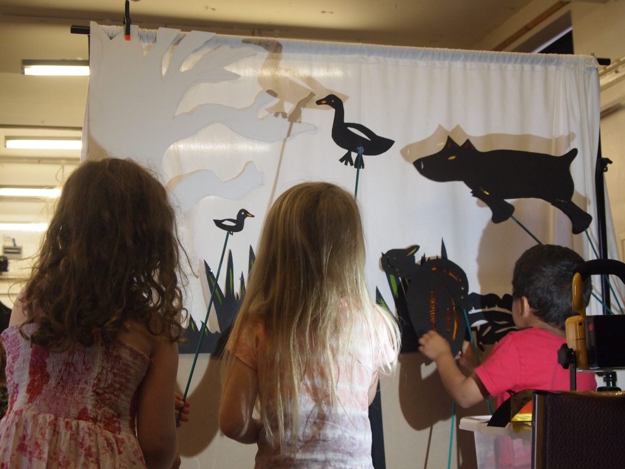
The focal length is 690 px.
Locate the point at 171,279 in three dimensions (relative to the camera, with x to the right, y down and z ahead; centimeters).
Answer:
(-27, 9, 131)

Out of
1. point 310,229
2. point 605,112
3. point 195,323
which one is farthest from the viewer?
point 605,112

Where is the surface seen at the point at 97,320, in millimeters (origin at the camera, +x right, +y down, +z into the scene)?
(-386, 156, 1235)

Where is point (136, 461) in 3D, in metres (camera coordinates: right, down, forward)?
(-0.31, 0.40, 1.22)

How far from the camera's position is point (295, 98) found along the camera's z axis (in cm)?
238

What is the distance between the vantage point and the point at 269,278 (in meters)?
1.52

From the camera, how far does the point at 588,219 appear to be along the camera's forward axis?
2488 mm

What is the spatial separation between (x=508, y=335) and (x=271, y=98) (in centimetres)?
111

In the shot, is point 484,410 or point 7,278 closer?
point 484,410

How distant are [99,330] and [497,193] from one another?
1657 millimetres

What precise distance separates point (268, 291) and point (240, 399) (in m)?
0.24

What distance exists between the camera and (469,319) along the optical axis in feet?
7.77

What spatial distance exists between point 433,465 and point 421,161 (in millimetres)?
1049

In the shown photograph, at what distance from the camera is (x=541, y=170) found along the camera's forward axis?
252 centimetres

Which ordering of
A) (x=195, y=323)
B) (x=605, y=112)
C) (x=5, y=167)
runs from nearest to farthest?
(x=195, y=323) → (x=605, y=112) → (x=5, y=167)

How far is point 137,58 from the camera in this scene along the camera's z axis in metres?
2.22

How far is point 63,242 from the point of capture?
4.28 feet

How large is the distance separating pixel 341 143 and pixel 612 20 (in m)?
1.44

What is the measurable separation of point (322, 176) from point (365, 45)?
1.66 feet

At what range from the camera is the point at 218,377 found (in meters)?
2.21

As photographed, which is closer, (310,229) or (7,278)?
(310,229)

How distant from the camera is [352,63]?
244 centimetres

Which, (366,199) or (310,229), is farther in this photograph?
(366,199)
